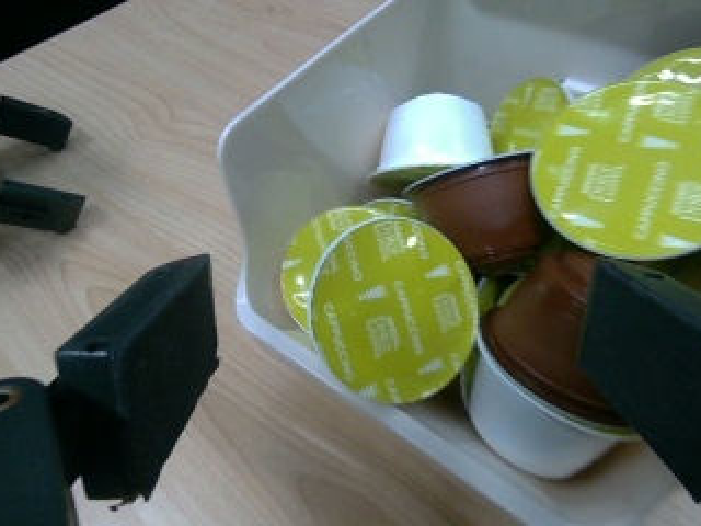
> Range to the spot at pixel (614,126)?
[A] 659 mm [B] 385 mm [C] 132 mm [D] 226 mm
C
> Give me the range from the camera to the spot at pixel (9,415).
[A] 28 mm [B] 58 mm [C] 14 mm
B
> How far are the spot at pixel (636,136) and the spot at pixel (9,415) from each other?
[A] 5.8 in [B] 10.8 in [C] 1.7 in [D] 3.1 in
A
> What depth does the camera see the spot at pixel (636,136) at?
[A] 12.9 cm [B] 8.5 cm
A
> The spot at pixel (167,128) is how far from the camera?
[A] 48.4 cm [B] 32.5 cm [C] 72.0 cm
B
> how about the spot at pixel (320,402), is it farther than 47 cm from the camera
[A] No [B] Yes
A
